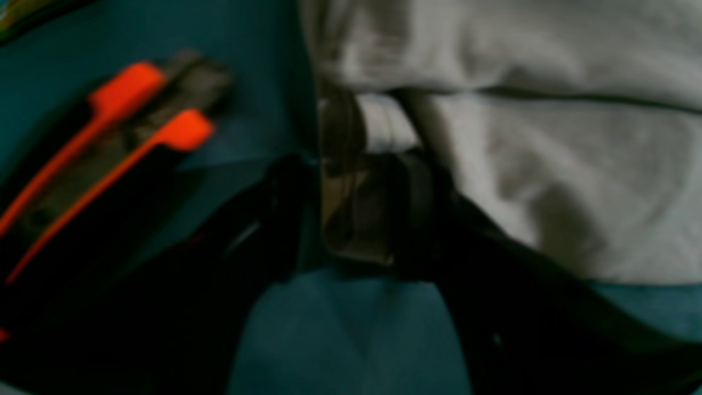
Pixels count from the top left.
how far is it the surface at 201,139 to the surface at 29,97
0.057 metres.
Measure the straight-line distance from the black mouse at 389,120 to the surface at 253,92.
I don't see any black mouse in this image.
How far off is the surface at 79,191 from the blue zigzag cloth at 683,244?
I can't spot any blue zigzag cloth.
